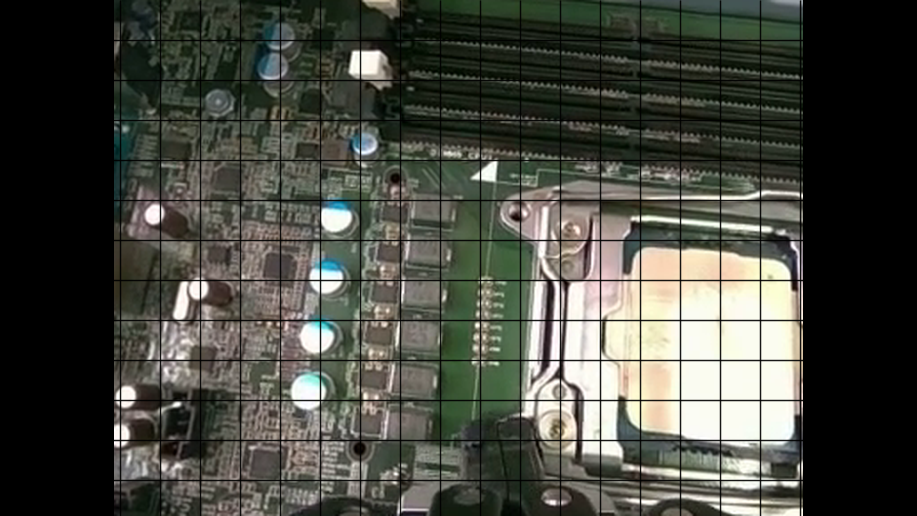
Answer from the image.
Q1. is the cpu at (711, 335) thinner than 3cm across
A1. nope

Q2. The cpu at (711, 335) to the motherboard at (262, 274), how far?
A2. ~10.9cm

